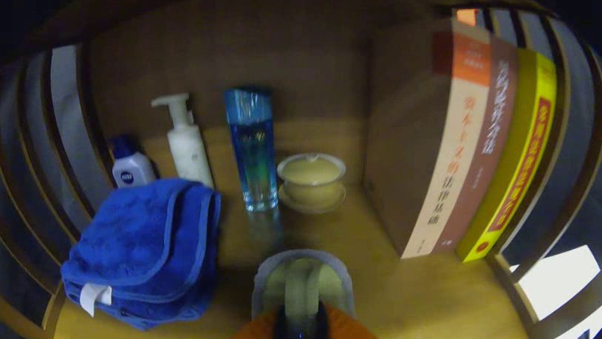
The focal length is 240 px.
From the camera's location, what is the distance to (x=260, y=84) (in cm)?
30.5

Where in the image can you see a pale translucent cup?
(304, 279)

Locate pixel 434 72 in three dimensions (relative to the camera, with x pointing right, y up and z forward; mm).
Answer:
(109, 100, 165)

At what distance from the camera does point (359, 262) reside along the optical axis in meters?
0.238

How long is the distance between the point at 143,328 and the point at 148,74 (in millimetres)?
360

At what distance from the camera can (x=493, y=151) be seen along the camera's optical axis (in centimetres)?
17.2

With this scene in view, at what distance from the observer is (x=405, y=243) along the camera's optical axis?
23.2 cm

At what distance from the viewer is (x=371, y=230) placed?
11.33 inches

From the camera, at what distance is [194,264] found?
0.178 m

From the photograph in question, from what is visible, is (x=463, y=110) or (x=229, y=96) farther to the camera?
(x=229, y=96)

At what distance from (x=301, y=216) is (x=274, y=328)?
0.228m

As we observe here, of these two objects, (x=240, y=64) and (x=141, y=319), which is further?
(x=240, y=64)

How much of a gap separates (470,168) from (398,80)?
129 mm

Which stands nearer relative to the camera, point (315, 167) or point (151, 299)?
point (151, 299)

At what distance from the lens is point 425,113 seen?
192mm

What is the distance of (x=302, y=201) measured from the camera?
30.7cm

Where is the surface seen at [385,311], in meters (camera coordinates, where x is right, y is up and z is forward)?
(0.081, -0.147, 0.177)

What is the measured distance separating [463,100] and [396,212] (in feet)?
0.541
